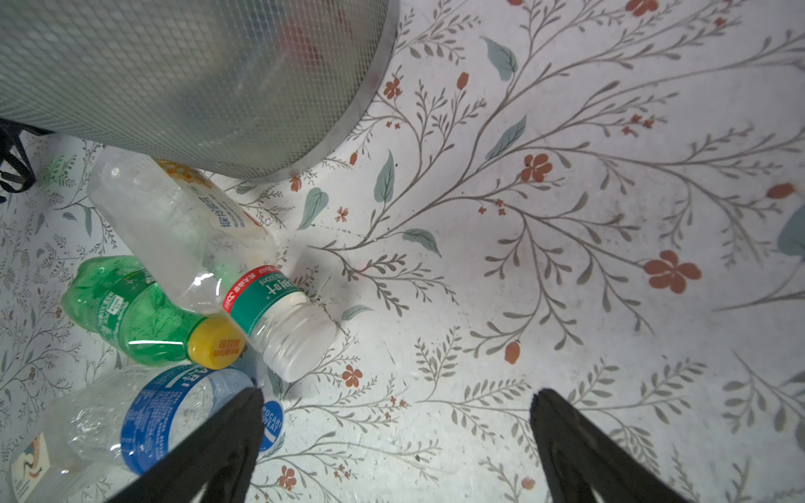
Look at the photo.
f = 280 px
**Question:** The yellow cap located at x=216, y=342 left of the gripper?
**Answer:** yep

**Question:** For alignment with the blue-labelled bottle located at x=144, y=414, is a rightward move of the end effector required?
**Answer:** nope

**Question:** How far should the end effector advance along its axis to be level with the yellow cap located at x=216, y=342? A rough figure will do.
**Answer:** 8 centimetres from the fingertips.

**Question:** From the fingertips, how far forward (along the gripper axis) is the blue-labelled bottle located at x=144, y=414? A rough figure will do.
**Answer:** 5 centimetres more.

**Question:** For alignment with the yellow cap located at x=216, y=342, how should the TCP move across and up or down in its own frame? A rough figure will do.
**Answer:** In the gripper's frame, pointing the fingers straight at the yellow cap located at x=216, y=342 calls for a shift of 12 centimetres to the left and 5 centimetres down.

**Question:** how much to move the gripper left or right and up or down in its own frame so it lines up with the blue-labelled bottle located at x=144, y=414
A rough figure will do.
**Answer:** Move 15 centimetres to the left and 7 centimetres down.

